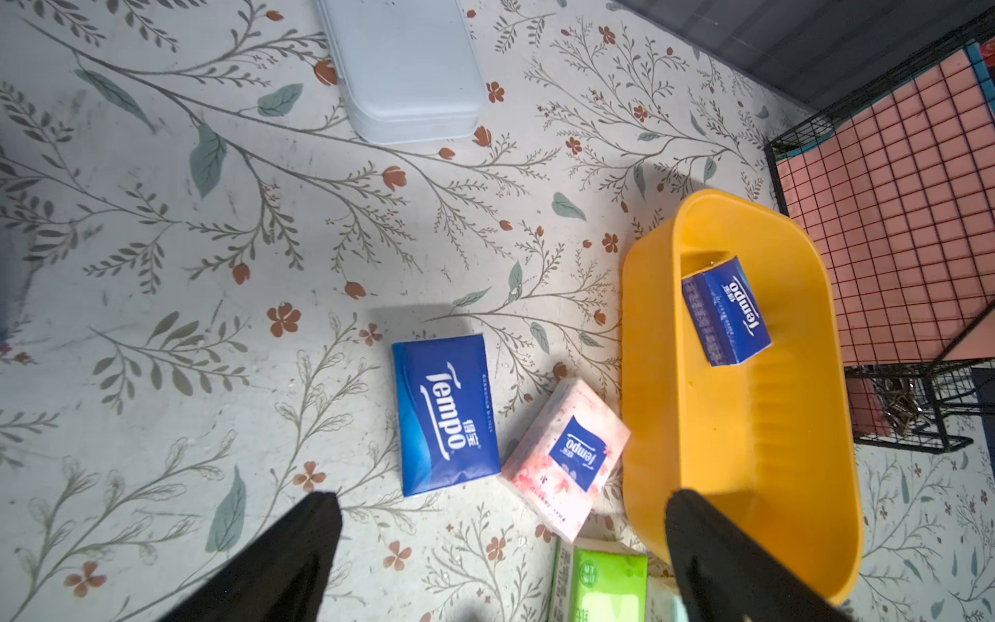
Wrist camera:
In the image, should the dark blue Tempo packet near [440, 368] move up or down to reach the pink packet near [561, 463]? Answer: down
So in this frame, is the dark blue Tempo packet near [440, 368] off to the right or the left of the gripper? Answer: left
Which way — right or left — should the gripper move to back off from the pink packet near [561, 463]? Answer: left
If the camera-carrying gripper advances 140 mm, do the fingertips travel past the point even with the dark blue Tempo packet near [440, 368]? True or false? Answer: true
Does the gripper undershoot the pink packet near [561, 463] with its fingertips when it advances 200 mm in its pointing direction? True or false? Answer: false
